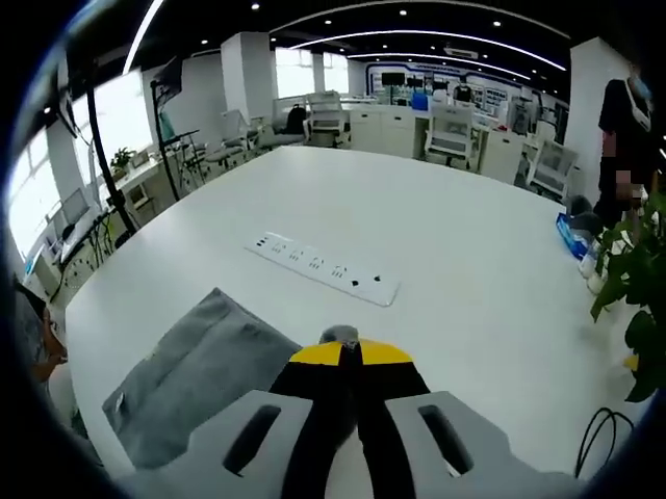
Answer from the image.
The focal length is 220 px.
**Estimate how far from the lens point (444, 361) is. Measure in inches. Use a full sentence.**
The range from the camera to point (444, 361) is 8.4 inches.

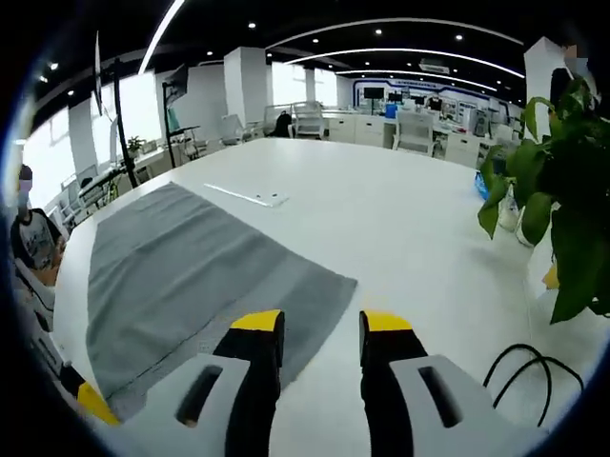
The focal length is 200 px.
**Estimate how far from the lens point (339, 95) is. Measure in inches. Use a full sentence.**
The range from the camera to point (339, 95) is 231.2 inches.

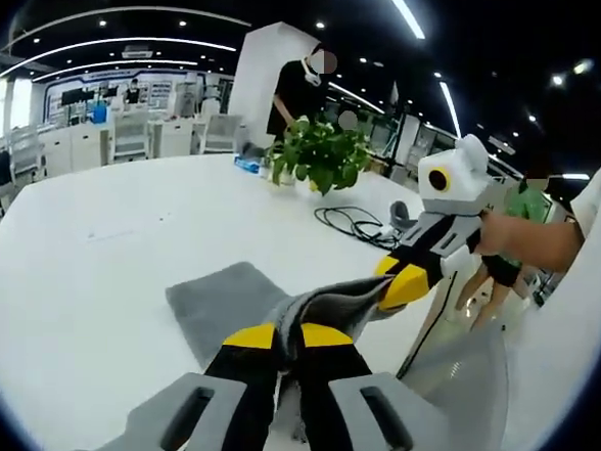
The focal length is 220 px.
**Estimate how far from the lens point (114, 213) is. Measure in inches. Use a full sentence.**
The range from the camera to point (114, 213) is 17.1 inches.

